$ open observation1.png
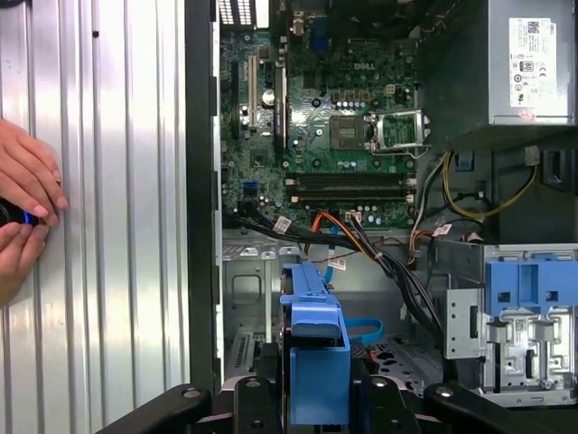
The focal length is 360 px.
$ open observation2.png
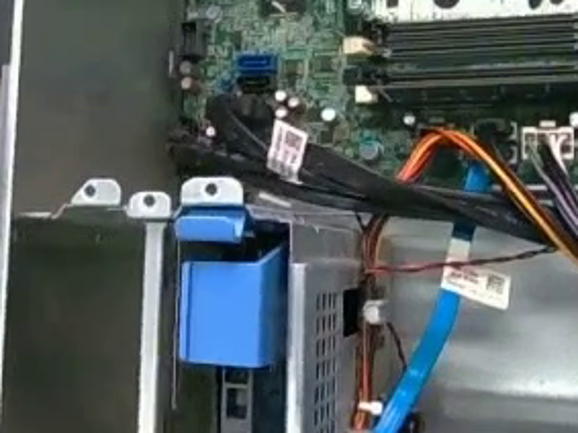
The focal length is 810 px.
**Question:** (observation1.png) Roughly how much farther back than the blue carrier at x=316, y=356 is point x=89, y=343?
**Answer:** 335 millimetres

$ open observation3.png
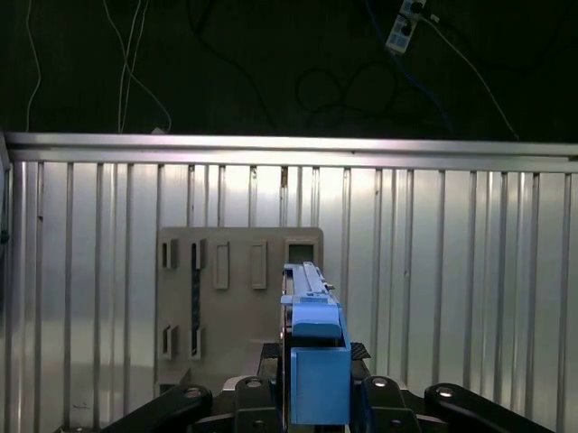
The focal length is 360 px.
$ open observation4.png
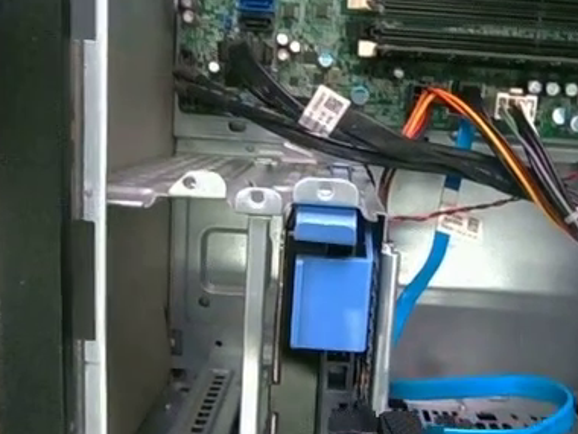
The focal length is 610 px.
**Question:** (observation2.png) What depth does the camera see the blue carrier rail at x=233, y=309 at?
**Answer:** 209 millimetres

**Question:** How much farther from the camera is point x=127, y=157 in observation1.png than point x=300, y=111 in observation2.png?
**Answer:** 105 millimetres

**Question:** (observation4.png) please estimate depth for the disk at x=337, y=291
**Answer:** 166 millimetres

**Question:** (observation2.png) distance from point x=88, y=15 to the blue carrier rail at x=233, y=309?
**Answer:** 128 millimetres

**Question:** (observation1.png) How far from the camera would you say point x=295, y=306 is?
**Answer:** 133 millimetres

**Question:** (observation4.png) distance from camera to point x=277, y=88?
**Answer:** 233 millimetres

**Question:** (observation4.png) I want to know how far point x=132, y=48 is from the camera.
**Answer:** 238 millimetres

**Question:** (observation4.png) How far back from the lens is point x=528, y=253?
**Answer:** 321 millimetres

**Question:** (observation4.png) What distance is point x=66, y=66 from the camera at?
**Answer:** 146 millimetres

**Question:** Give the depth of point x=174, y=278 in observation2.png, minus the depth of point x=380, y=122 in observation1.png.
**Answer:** -221 millimetres

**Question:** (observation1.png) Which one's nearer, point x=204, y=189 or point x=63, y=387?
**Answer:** Point x=204, y=189

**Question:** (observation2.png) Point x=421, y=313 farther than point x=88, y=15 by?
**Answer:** 69 millimetres

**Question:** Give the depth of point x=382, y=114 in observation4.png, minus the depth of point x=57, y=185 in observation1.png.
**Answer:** -147 millimetres

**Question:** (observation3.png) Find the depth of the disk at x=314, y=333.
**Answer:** 128 millimetres

